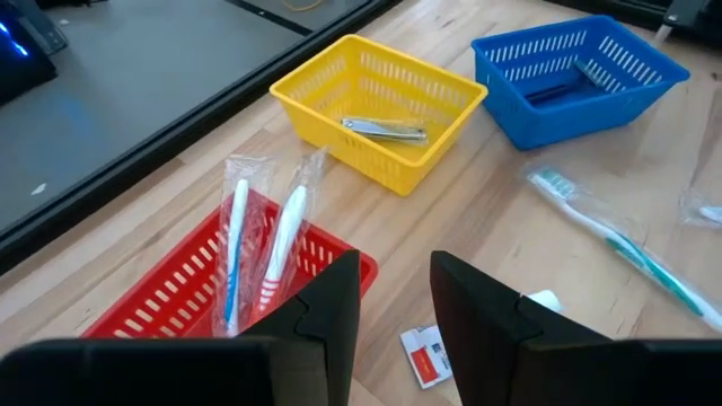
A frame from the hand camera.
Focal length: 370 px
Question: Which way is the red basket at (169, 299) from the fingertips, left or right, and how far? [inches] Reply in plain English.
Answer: Measured sideways from the fingers, the position of the red basket at (169, 299) is 5 in to the left.

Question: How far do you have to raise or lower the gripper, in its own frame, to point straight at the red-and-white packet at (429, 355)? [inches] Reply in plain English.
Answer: The up/down offset of the red-and-white packet at (429, 355) from the tool axis, in the end effector's frame, is 4 in down.

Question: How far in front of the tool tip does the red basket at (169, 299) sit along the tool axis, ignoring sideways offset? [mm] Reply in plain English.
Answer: The forward distance from the fingertips along the approach axis to the red basket at (169, 299) is 97 mm.

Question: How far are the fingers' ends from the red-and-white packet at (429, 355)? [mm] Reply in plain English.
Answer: The straight-line distance between the gripper tips and the red-and-white packet at (429, 355) is 145 mm.

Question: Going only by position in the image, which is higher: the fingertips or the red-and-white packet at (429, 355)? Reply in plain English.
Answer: In the image, the fingertips appear higher than the red-and-white packet at (429, 355).

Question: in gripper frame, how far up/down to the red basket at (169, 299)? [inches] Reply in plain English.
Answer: The TCP, moving up or down in the gripper's frame to center on the red basket at (169, 299), needs to go 3 in down.

